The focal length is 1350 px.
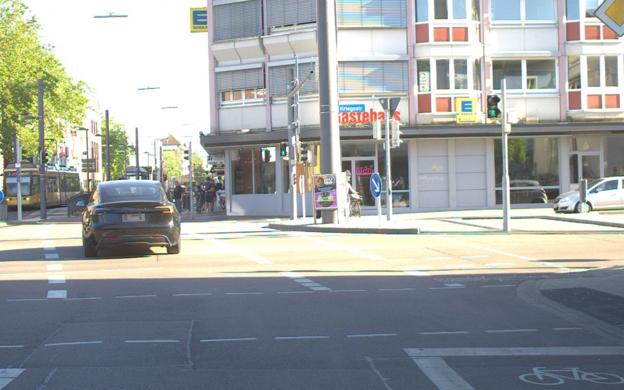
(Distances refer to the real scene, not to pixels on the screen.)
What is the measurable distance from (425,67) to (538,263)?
37.0 metres

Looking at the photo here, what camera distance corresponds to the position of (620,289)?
16921 mm

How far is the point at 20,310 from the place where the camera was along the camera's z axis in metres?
15.3

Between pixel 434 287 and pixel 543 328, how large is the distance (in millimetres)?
4991

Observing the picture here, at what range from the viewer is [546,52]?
5872 centimetres

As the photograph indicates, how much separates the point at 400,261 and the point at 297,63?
120 ft

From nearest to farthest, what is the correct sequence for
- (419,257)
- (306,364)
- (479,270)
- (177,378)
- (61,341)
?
(177,378) → (306,364) → (61,341) → (479,270) → (419,257)

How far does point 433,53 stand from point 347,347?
156 feet

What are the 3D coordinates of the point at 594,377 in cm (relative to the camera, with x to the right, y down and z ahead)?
(211, 135, 1008)

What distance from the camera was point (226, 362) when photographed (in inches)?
425

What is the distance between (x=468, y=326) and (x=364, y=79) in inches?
1770

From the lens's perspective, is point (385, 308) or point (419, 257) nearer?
point (385, 308)

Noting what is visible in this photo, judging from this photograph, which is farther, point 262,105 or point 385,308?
point 262,105

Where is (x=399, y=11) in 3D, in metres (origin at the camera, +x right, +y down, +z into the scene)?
(3.77, -7.85, 58.07)

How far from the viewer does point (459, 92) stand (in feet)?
191

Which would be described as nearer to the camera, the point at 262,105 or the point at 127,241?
the point at 127,241

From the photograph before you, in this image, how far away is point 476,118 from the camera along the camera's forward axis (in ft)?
189

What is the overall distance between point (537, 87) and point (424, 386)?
50.7 metres

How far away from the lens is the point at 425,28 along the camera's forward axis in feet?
192

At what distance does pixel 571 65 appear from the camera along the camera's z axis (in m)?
59.2

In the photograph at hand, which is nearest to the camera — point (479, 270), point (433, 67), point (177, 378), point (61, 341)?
point (177, 378)

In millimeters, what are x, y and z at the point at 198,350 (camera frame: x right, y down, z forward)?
(-992, 1348, 11768)

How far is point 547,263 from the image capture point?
22.0 meters
